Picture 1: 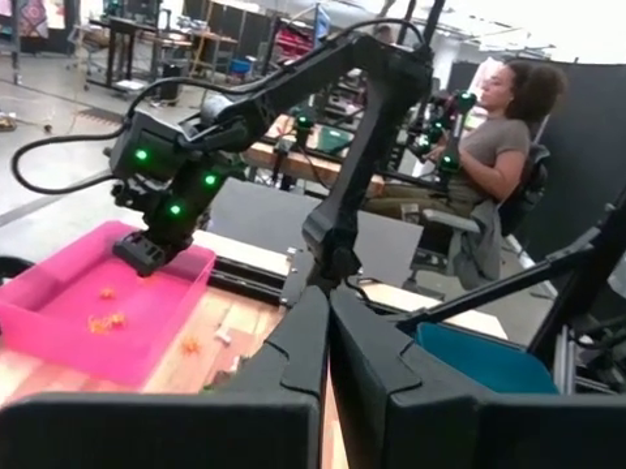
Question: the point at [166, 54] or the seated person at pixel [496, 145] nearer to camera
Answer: the seated person at pixel [496, 145]

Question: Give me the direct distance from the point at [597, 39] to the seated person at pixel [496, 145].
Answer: 3.34 meters

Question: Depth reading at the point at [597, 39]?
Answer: 4.09 meters

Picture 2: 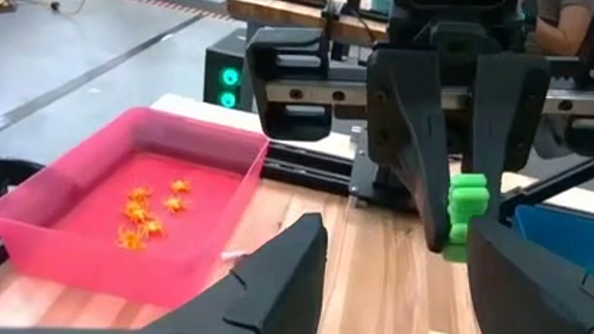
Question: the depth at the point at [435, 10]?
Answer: 0.20 meters

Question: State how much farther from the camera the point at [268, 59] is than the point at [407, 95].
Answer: 0.04 meters

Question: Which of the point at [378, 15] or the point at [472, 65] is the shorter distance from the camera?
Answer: the point at [472, 65]

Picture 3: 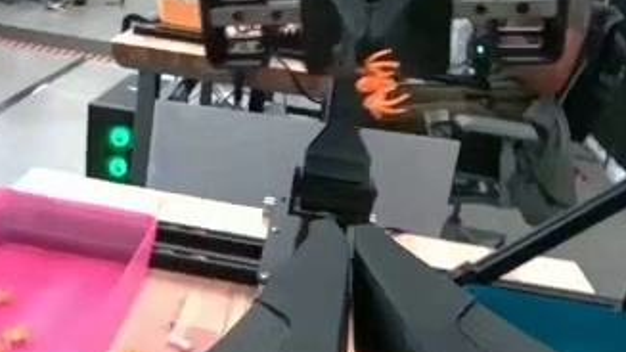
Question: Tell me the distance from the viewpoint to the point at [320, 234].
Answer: 0.10 meters

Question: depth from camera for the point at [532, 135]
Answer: 1.89 meters

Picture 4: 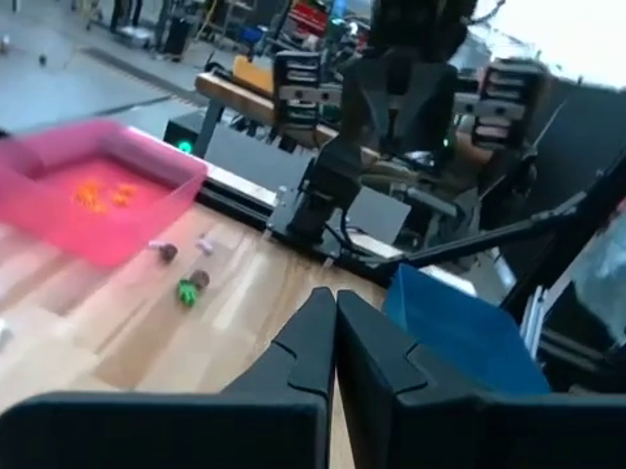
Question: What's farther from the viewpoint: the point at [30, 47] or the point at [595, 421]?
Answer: the point at [30, 47]

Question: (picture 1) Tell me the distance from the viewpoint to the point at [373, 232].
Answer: 1.68 meters

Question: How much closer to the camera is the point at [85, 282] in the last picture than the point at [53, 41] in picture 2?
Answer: 2.98 meters

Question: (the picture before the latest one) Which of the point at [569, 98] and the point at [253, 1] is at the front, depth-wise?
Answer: the point at [253, 1]

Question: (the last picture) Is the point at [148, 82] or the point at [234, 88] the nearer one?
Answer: the point at [234, 88]

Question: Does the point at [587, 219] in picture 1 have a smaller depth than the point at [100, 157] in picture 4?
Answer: nope

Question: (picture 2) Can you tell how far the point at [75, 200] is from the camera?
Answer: 0.55 meters

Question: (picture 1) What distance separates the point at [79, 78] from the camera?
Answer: 5.54 meters

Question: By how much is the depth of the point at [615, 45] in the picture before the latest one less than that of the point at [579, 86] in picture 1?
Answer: 1.65 meters

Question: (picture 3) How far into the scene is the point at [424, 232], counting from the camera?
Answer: 1.77 meters

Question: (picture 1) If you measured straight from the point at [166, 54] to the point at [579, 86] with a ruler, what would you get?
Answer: 4.64 meters

